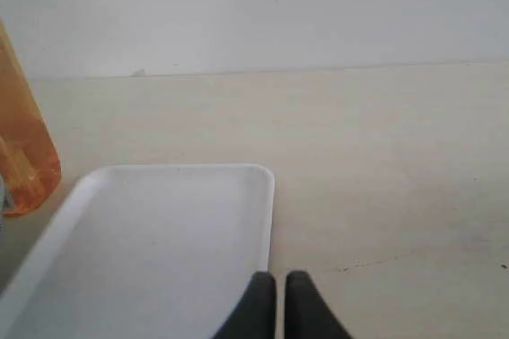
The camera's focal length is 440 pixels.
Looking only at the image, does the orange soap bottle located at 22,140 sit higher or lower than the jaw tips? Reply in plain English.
The orange soap bottle located at 22,140 is higher in the image.
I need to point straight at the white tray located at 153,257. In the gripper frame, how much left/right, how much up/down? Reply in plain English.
The in-plane displacement from the gripper axis to the white tray located at 153,257 amounts to 105 mm to the left and 110 mm down.
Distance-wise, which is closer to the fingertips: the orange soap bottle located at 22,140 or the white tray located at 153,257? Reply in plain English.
Of the orange soap bottle located at 22,140 and the white tray located at 153,257, the one the claw is nearest to is the white tray.
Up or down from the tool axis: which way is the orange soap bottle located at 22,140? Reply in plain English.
For pointing at the orange soap bottle located at 22,140, the required vertical shift in the tool frame is down.
